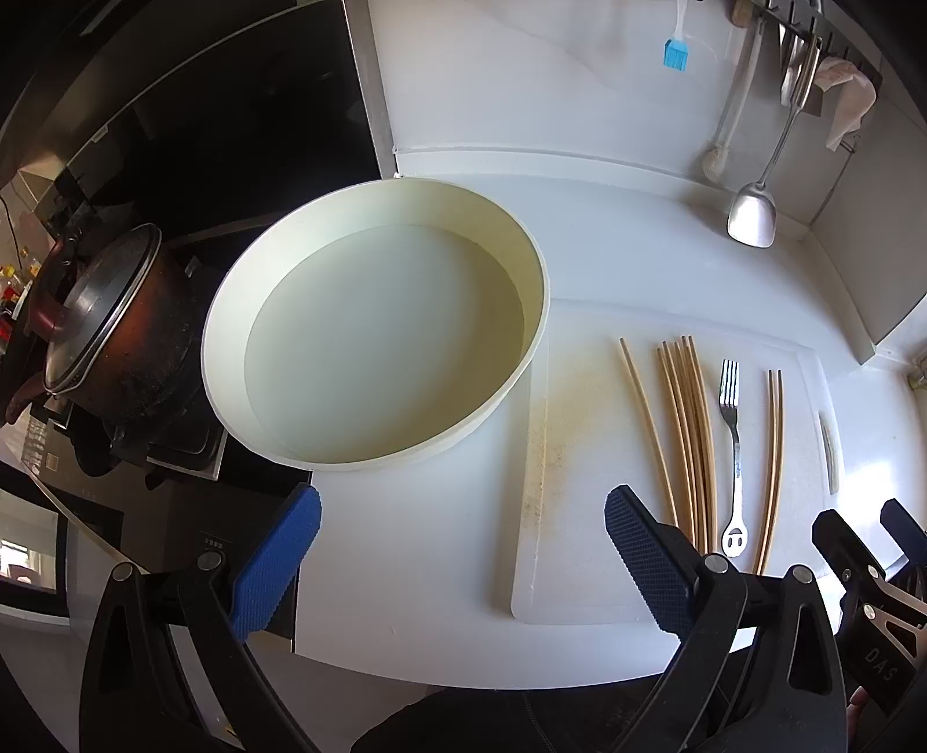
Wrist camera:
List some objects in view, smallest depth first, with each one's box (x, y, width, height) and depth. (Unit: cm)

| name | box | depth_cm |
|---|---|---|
| silver fork | [719, 360, 29, 198] | 21.1 |
| wooden chopstick | [687, 335, 32, 218] | 23.2 |
| white cutting board | [511, 301, 330, 323] | 26.2 |
| wooden chopstick | [673, 341, 36, 213] | 27.1 |
| wooden chopstick | [657, 341, 39, 204] | 27.9 |
| cream round basin | [202, 178, 347, 292] | 30.2 |

